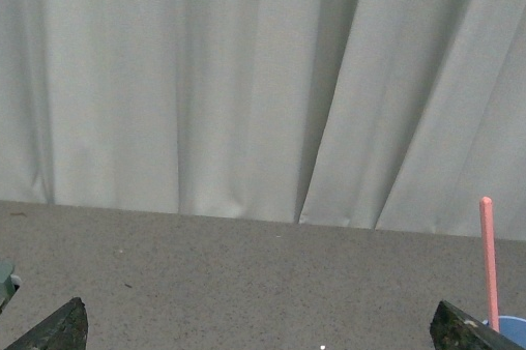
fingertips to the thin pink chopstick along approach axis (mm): 198
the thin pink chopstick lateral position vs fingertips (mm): 190 to the right
